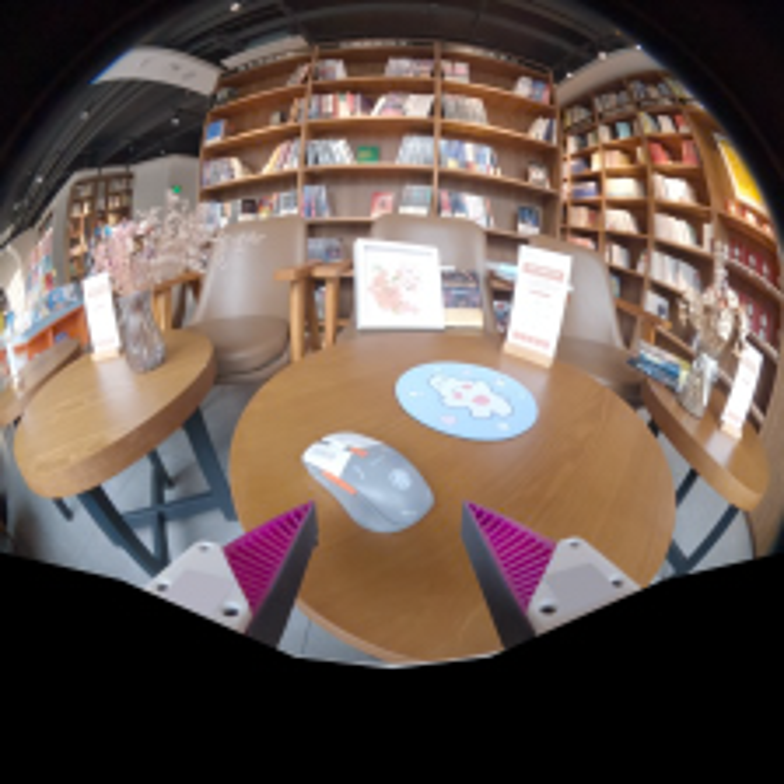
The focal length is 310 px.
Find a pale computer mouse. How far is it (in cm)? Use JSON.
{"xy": [372, 481], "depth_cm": 23.6}
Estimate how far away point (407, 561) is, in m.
0.202
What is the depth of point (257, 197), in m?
1.775
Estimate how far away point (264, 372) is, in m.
0.823
